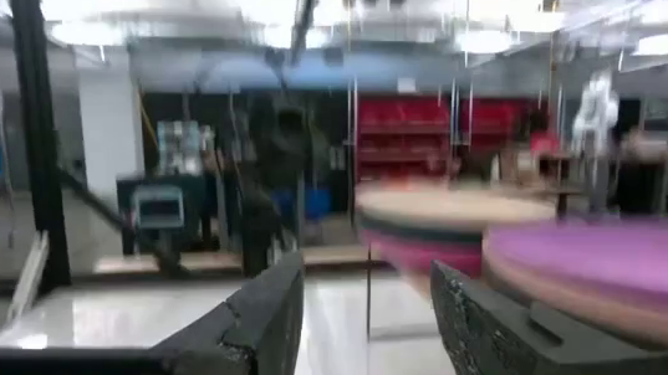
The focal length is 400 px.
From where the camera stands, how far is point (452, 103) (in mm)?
4163

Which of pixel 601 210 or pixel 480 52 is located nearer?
pixel 601 210

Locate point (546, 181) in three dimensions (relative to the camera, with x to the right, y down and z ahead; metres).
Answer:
(1.886, -0.048, 3.613)

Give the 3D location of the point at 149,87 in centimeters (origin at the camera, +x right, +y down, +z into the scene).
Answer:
(-192.8, -104.5, 415.1)

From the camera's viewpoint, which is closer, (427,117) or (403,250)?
(403,250)

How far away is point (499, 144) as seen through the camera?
4.18 meters

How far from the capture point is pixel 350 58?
4.16 metres

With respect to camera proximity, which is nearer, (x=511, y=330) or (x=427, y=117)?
(x=511, y=330)

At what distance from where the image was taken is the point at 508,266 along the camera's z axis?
25.5 centimetres

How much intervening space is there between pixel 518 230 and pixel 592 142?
3.59 meters

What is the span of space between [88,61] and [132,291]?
4.46 meters

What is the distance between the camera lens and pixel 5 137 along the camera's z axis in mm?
3786

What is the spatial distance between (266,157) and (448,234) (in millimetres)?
283

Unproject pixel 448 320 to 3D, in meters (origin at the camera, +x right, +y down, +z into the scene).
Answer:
(0.026, 0.031, 0.093)

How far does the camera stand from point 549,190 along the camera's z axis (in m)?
3.41

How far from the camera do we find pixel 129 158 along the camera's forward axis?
4289 millimetres

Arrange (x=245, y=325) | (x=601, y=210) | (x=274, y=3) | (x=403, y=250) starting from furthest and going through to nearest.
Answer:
(x=274, y=3)
(x=601, y=210)
(x=403, y=250)
(x=245, y=325)

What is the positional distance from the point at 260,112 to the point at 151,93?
13.346ft

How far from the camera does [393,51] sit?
13.766 ft

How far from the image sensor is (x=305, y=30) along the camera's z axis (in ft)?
13.06

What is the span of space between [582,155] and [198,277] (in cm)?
353.3

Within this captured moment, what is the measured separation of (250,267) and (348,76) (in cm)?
366.2

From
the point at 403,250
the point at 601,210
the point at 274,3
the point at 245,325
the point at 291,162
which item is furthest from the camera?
the point at 274,3
